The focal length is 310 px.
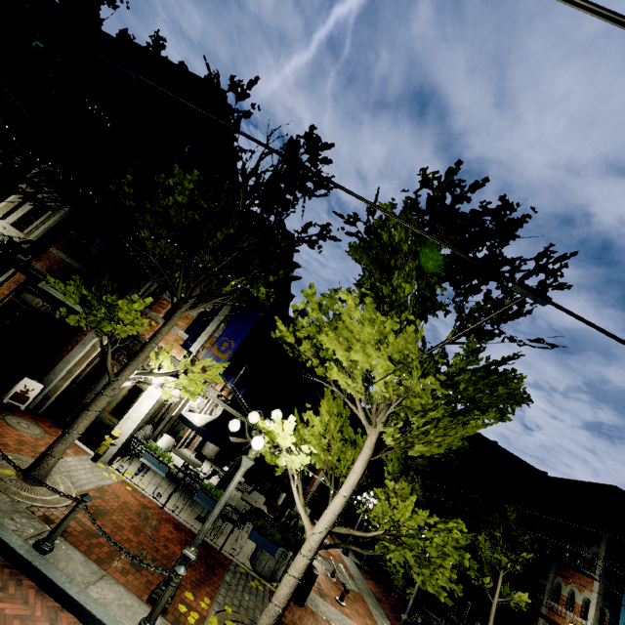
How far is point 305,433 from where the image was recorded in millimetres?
6496

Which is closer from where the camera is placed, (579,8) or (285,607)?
(579,8)

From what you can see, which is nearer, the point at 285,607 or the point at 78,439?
the point at 285,607

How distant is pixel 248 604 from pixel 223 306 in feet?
26.2

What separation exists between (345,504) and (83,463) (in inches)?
280

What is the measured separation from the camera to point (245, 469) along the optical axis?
243 inches

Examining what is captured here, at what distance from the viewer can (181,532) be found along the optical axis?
324 inches

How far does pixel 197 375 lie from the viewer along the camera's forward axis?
8.63 meters

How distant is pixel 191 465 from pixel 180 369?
5.18m

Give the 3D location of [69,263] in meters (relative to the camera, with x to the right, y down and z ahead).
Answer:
(-8.81, -1.79, 11.34)

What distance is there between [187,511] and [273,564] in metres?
3.13

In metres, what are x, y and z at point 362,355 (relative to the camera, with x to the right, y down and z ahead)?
(0.98, 0.85, 6.11)

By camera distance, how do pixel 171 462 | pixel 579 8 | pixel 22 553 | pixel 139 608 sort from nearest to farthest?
pixel 579 8, pixel 22 553, pixel 139 608, pixel 171 462

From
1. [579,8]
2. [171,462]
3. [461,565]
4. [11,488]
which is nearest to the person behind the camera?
[579,8]

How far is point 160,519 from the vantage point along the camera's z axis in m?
8.23

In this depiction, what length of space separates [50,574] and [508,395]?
8204 millimetres

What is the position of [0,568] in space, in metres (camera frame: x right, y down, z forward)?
(-4.29, 3.53, 4.30)

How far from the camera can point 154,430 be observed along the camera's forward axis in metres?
12.0

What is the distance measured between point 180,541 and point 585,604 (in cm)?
2427

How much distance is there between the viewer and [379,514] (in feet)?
22.6

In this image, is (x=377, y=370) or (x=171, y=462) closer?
(x=377, y=370)

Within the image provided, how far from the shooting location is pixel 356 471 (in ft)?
20.8

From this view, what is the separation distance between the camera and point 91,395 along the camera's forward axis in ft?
32.9
